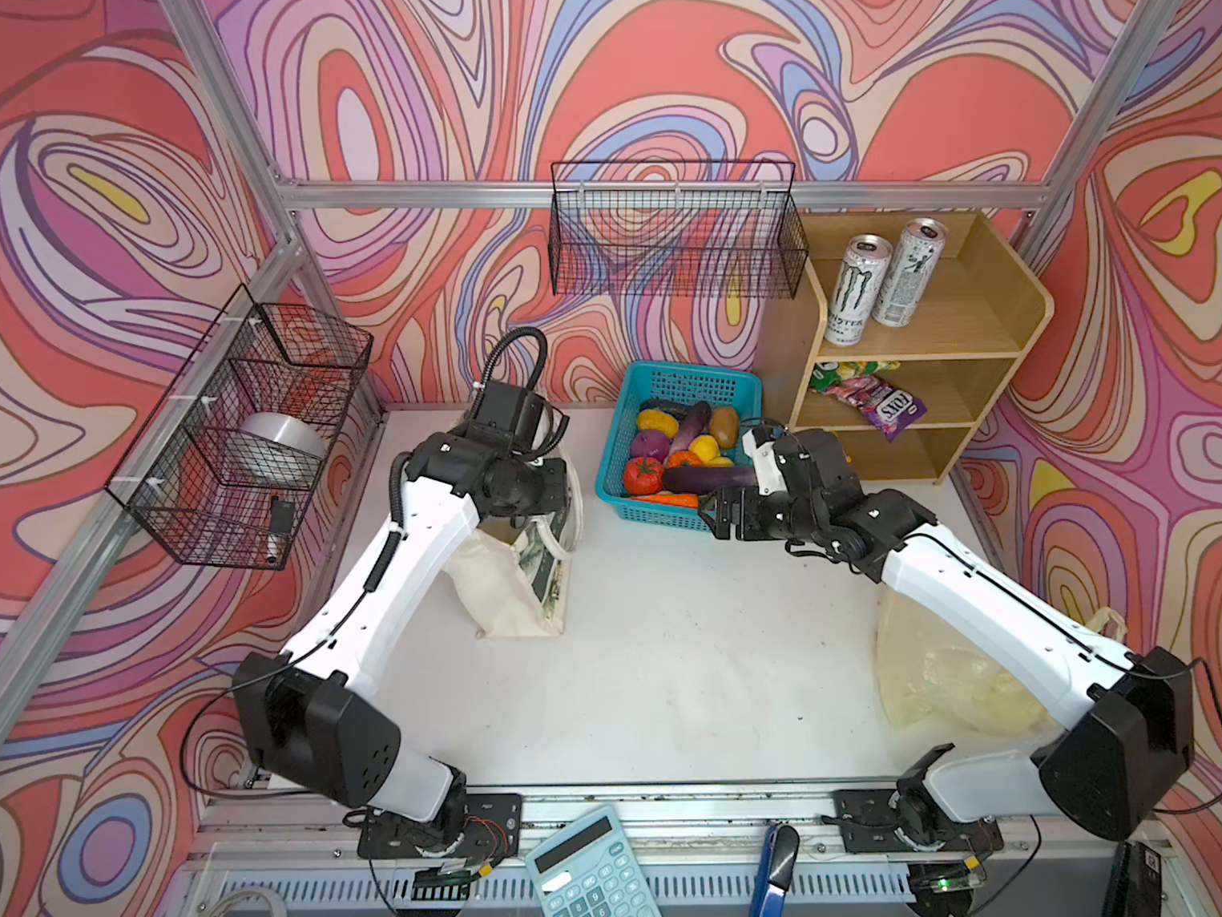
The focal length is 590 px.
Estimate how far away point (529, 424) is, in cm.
62.9
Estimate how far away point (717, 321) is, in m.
1.149
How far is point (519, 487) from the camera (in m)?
0.638
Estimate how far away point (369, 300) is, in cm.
107.9
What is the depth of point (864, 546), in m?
0.559
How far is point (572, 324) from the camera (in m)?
1.131
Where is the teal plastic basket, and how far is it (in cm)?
(740, 389), 117.2 cm
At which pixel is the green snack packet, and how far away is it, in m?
(824, 375), 0.972 m
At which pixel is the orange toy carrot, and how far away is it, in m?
(666, 498), 1.002 m
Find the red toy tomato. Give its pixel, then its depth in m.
(643, 475), 1.048 m
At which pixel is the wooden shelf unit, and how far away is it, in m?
(863, 369), 0.983 m
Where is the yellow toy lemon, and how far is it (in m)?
(707, 448), 1.102 m
